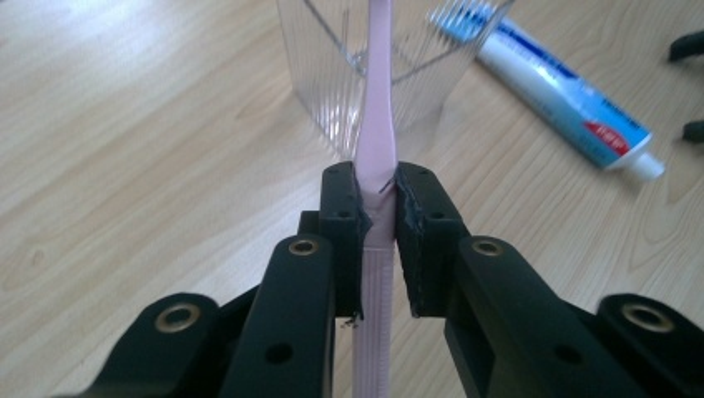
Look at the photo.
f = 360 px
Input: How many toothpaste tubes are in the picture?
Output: There is one toothpaste tube.
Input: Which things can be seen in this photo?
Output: Pink handle, toothpaste tube, clear container, black gripper, wooden surface
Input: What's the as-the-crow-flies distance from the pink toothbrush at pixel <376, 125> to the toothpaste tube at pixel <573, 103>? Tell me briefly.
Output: Approximately 0.249 m.
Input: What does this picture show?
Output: A black gripper holds a long pink object above a light wood-grain surface, with a clear ribbed container and a blue and white tube lying nearby.
